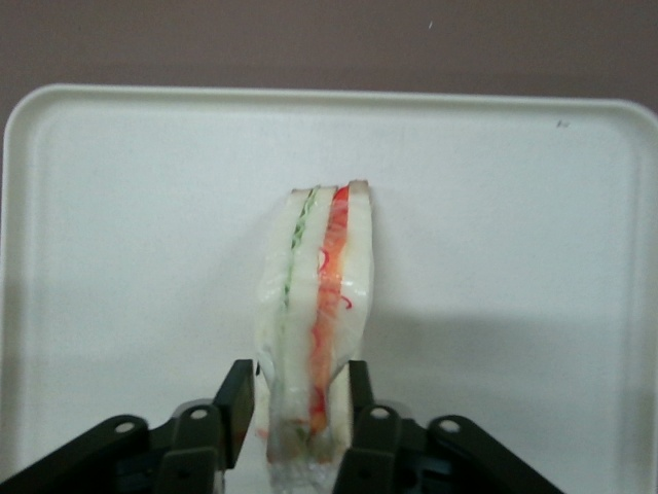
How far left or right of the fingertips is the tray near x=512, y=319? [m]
0.12 to the right
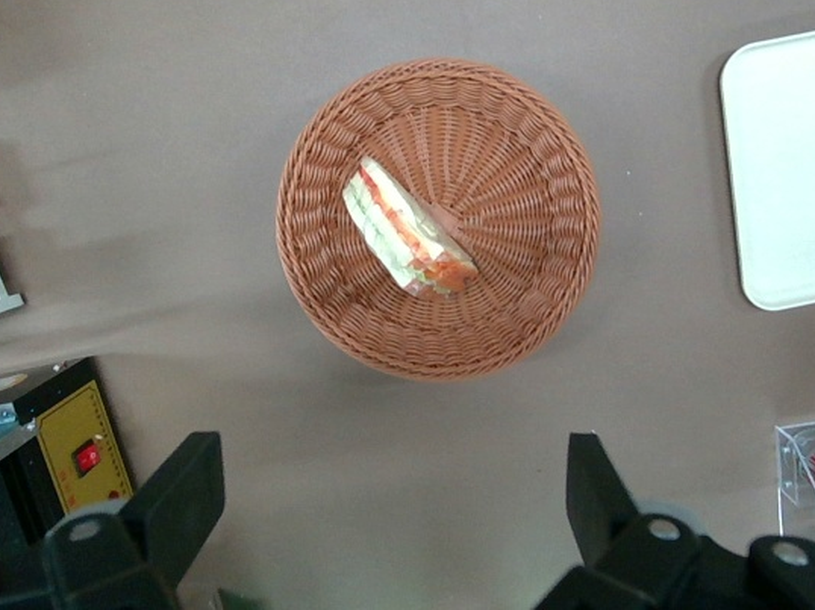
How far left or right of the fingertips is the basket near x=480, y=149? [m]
0.05 to the right
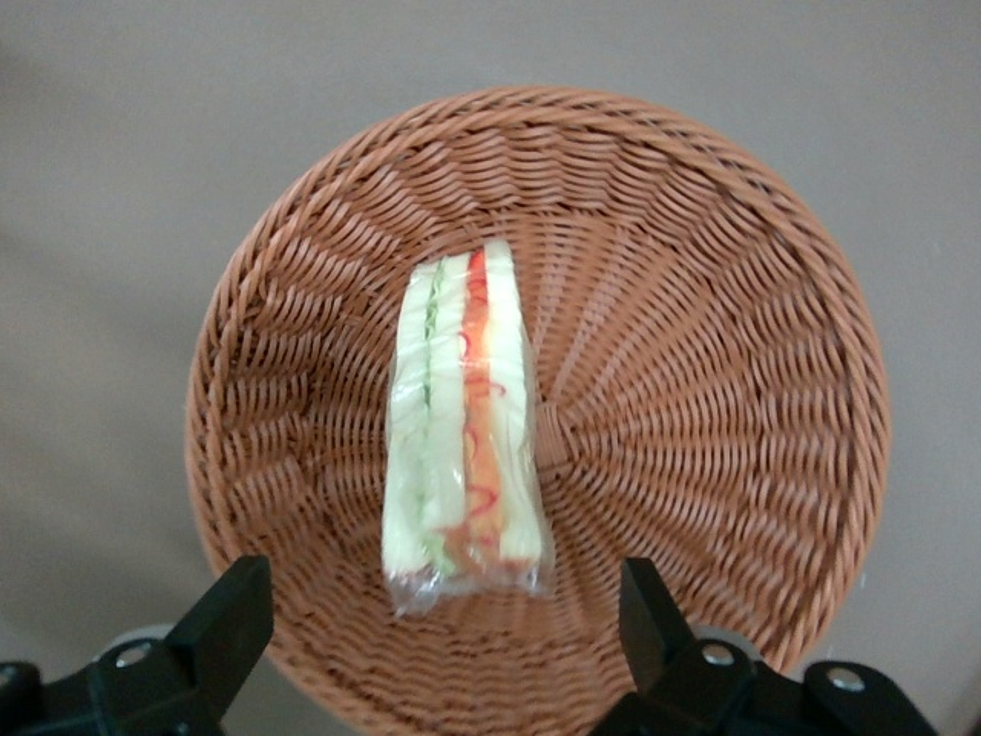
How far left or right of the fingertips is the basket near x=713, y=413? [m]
0.12 to the right
